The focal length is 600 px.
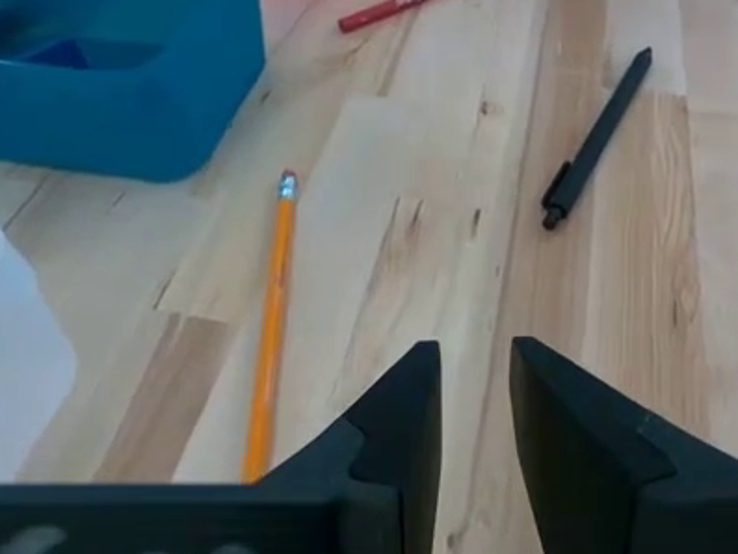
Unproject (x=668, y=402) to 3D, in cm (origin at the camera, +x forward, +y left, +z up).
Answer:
(20.4, -10.5, -4.4)

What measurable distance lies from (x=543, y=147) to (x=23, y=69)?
0.740 ft

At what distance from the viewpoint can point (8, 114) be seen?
0.276 metres

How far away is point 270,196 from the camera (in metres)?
0.282

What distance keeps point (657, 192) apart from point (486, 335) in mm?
109

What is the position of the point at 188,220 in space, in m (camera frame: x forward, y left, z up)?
(0.278, 0.080, 0.026)

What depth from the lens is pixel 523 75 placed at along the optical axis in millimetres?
318

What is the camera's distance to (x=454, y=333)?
22.9cm

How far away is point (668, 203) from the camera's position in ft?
0.841

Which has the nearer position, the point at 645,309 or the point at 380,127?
the point at 645,309

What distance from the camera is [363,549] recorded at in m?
0.040

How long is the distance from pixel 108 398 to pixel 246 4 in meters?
0.196

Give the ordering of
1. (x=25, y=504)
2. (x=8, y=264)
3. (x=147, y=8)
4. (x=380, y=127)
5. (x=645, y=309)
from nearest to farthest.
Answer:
(x=25, y=504) < (x=8, y=264) < (x=645, y=309) < (x=380, y=127) < (x=147, y=8)

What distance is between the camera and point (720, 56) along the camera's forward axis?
1.028 feet

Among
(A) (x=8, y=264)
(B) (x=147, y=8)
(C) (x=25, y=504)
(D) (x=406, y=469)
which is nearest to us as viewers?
(C) (x=25, y=504)

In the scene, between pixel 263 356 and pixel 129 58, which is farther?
pixel 129 58

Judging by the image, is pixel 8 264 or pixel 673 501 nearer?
pixel 673 501

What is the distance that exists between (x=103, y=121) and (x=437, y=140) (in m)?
0.150

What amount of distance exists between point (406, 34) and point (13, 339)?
25.9 centimetres

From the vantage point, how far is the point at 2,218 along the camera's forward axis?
28.9 centimetres

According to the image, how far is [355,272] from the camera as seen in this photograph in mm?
251

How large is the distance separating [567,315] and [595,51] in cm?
17.9

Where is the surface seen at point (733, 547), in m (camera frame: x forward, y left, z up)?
(0.042, -0.026, -0.019)
